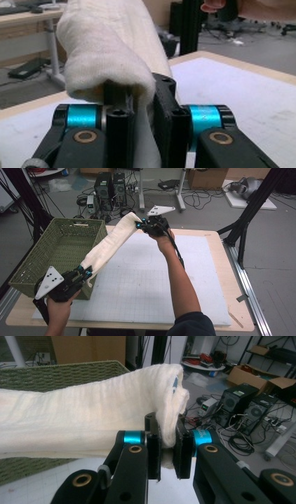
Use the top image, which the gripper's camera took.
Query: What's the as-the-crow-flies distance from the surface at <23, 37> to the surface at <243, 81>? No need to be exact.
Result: roughly 172 centimetres
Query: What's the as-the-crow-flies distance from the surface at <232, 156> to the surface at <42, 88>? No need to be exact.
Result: roughly 217 centimetres
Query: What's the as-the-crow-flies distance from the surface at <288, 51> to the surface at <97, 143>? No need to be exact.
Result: roughly 334 centimetres
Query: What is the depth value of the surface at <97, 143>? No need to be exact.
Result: I'd estimate 7 centimetres.
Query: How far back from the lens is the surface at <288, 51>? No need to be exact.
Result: Looks like 303 centimetres.
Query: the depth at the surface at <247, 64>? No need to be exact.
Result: It's roughly 75 centimetres from the lens.
